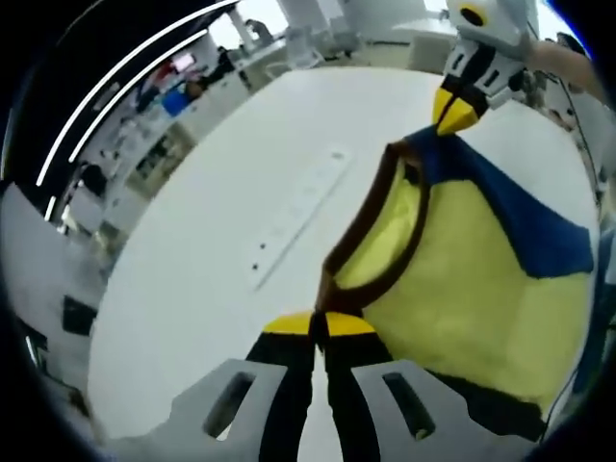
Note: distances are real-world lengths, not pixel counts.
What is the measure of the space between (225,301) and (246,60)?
2914 mm

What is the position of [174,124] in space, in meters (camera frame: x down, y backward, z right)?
(-1.005, -1.485, -1.407)

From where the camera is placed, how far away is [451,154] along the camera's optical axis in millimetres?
188

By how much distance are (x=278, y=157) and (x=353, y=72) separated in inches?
17.98

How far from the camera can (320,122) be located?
425mm

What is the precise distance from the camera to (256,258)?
295 millimetres

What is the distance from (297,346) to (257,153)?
441 mm

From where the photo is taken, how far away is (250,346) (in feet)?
0.75

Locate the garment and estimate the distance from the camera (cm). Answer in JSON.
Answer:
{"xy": [462, 289], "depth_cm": 17.6}

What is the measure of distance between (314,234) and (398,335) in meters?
0.17

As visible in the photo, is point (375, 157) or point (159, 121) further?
point (159, 121)

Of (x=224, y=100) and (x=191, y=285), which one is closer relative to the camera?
(x=191, y=285)

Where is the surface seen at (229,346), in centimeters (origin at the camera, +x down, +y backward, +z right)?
(17.2, -23.4, -12.3)

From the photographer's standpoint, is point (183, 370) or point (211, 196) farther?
point (211, 196)

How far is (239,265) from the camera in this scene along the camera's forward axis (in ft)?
0.98

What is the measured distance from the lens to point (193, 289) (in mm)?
302

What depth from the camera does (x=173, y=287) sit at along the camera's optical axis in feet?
1.05

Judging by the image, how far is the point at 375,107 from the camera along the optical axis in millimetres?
400

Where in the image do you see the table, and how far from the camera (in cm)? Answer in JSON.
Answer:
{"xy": [241, 192], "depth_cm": 38.2}
